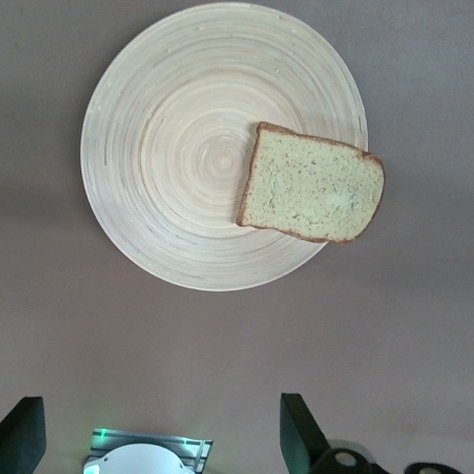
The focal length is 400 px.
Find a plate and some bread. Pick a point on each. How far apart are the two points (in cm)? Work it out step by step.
Plate: pixel (180, 100), depth ≈ 41.8 cm
Bread: pixel (313, 190), depth ≈ 43.2 cm
Offset across the image ≈ 17.0 cm
Depth offset = 43.2 - 41.8 = 1.4 cm
Total distance = sqrt(offset across the image^2 + depth offset^2) = sqrt(17.0^2 + 1.4^2) = 17.1 cm
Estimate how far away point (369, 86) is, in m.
0.43
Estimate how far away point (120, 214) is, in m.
0.45
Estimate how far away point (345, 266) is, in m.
0.53
